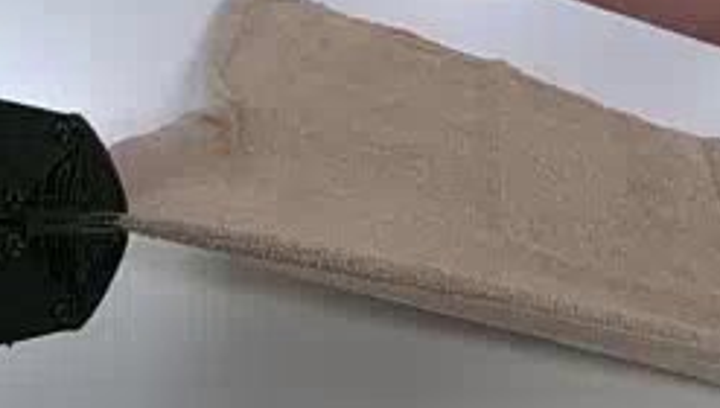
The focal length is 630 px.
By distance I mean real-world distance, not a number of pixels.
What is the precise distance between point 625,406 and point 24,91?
1.183 feet

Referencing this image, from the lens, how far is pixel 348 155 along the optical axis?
14.85 inches

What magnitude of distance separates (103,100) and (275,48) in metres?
0.121

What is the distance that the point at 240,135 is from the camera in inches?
14.08

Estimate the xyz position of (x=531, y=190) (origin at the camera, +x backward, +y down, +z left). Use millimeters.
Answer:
(-412, -8, -110)

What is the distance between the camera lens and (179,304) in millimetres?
288

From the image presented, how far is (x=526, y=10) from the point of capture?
0.550m

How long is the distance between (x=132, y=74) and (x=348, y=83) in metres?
0.135

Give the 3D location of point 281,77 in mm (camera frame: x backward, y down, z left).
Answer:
(-400, -80, 50)

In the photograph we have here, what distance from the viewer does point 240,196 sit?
336 mm

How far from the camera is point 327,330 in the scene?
30.6 centimetres

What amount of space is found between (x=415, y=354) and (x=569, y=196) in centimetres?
17.1

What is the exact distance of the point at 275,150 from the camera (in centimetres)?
36.2

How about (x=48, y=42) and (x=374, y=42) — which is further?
(x=374, y=42)

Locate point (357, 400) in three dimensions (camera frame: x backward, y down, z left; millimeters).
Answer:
(-290, 91, 2)

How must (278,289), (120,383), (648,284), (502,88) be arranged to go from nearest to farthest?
(120,383) → (278,289) → (648,284) → (502,88)

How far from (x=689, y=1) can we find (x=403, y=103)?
274.2 centimetres

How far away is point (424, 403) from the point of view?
0.300m

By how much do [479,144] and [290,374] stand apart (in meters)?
0.211

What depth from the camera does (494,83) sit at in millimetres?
467

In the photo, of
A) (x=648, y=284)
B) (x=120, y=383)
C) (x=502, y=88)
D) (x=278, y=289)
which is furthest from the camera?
(x=502, y=88)

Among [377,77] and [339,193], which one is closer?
[339,193]

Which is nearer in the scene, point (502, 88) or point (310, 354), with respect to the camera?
point (310, 354)
